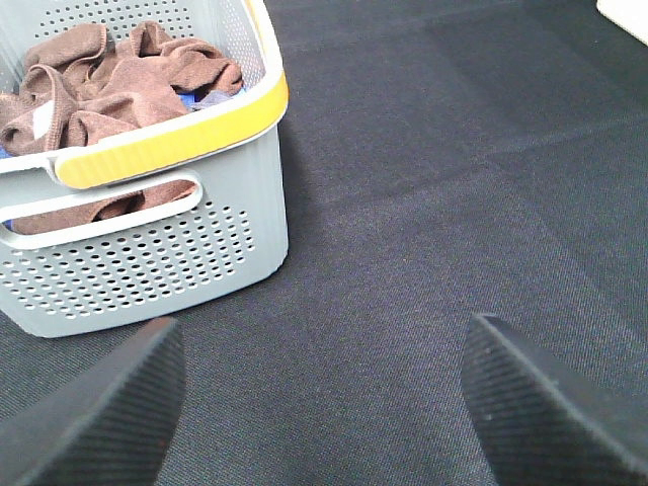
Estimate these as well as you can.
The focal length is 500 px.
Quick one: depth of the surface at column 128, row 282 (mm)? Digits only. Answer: 361
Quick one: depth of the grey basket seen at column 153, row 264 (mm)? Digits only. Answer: 355
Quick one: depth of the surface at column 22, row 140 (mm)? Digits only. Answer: 405
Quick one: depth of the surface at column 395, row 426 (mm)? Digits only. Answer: 349
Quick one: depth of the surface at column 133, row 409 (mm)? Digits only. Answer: 91
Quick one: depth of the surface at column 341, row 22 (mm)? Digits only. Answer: 722
